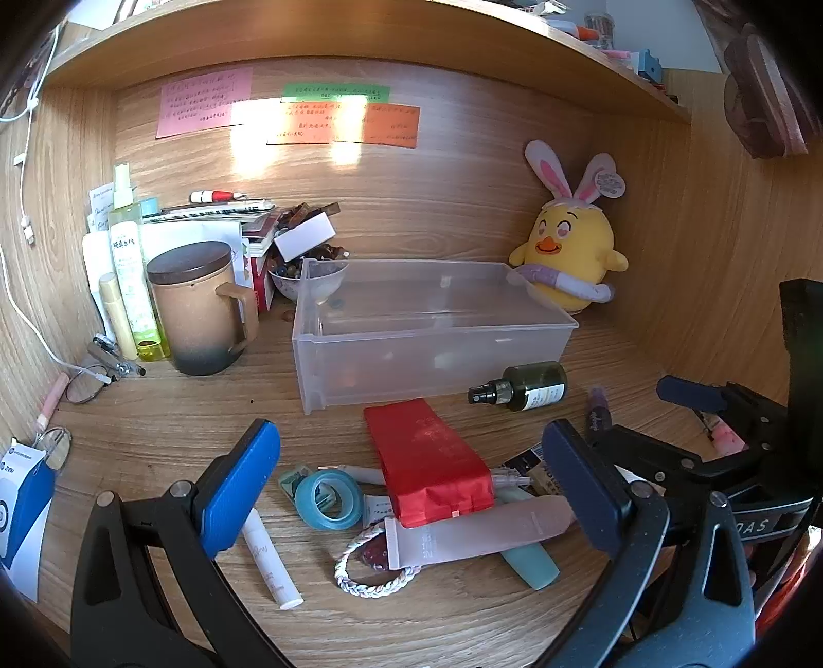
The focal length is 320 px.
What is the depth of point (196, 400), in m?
0.238
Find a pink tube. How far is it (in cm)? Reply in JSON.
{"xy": [479, 530], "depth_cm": 15.5}
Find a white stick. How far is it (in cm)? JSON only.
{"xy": [270, 560], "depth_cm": 13.2}
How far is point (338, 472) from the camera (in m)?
0.175
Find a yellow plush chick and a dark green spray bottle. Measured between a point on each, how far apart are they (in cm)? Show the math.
Yellow plush chick: at (566, 247), depth ≈ 39.6 cm
Dark green spray bottle: at (530, 386), depth ≈ 25.5 cm
Difference in the image plane ≈ 20.3 cm
Depth difference = 39.6 − 25.5 = 14.1 cm
Total distance = √(difference in the image plane² + depth difference²) = √(20.3² + 14.1²) = 24.7 cm
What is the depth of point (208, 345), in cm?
24.9
